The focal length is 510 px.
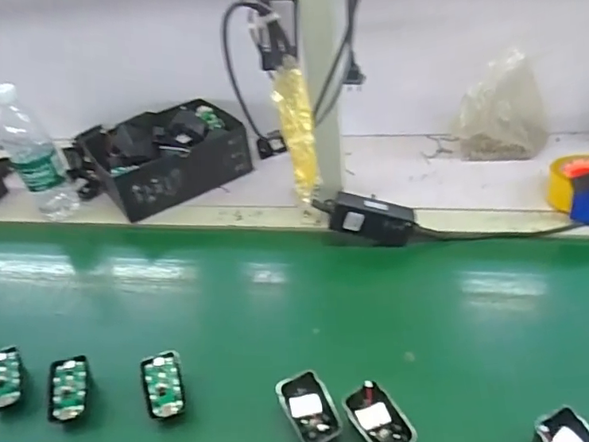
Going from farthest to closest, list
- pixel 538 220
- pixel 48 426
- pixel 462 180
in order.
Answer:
pixel 462 180 > pixel 538 220 > pixel 48 426

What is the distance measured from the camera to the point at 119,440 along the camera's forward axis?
543mm

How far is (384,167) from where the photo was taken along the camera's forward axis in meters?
0.874

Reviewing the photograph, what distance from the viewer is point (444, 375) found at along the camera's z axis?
0.745m

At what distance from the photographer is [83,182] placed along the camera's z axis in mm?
912

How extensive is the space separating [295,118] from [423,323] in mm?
575

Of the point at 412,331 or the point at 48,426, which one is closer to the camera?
the point at 48,426

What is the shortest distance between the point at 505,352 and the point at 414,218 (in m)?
0.241

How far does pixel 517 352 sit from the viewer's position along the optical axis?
0.735 m

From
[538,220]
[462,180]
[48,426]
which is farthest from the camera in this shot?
[462,180]

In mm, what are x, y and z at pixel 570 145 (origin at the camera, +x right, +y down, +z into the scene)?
(465, -128, 852)

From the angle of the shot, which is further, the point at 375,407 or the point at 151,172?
the point at 151,172

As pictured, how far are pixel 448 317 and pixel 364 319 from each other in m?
0.125

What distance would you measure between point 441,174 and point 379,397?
0.434 metres

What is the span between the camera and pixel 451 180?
79.9 centimetres

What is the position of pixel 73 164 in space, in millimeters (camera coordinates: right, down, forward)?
(-434, -110, 991)

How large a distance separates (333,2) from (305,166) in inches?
14.21

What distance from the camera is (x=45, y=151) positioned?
2.665 ft

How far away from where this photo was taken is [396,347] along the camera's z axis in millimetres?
760

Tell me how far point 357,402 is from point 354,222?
26.2 centimetres

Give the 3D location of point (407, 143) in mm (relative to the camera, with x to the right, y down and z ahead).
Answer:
(209, -144, 937)

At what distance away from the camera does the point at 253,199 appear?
0.835m

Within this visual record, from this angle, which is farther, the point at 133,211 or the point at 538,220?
the point at 133,211
